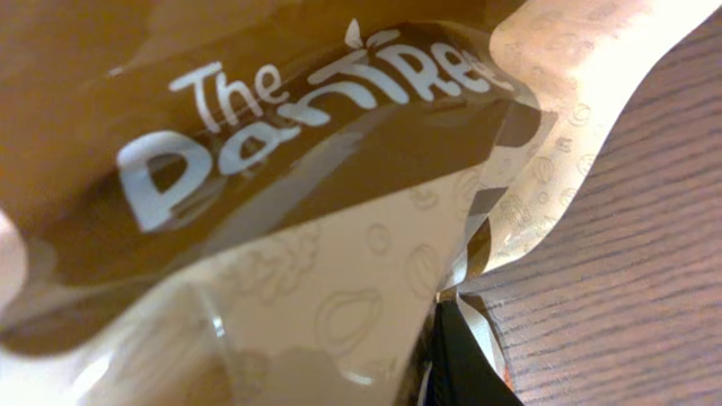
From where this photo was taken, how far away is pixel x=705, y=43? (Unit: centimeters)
Depth: 9.6 centimeters.

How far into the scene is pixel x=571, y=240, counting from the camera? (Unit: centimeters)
I'd say 10.9 centimeters.

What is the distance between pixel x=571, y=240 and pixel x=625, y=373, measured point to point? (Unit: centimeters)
I get 4.9 centimeters.

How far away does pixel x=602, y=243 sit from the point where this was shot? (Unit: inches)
Approximately 4.3 inches.

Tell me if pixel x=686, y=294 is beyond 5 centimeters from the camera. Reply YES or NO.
YES.

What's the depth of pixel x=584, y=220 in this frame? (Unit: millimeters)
Maybe 108 millimeters.

